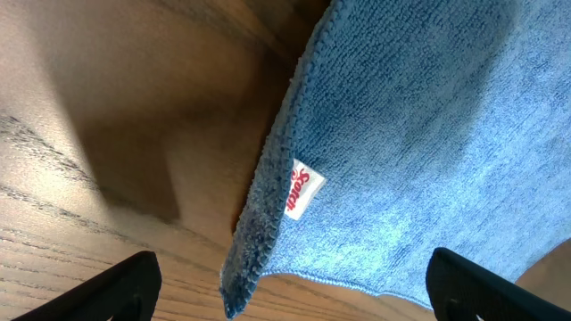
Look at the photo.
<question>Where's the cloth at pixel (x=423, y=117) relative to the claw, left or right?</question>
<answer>Right for the cloth at pixel (x=423, y=117).</answer>
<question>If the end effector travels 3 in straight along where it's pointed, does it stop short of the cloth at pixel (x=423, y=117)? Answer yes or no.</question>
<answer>No.</answer>
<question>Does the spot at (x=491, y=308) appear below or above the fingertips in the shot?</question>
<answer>In the shot, the spot at (x=491, y=308) is below the fingertips.</answer>
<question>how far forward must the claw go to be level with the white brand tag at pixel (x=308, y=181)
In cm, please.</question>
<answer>2.7 cm forward.</answer>
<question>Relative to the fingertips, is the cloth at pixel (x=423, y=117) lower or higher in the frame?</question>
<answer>The cloth at pixel (x=423, y=117) is higher in the frame.</answer>
